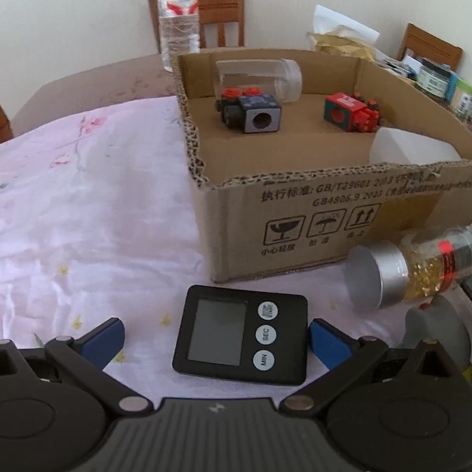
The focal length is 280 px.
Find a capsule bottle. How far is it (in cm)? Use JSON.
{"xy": [413, 270], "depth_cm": 12.2}
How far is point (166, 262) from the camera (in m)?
0.173
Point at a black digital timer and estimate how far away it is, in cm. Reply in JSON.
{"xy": [241, 335], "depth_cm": 14.1}
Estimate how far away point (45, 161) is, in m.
0.252
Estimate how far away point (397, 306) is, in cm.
15.0
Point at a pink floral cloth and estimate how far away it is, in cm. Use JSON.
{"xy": [69, 227], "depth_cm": 19.1}
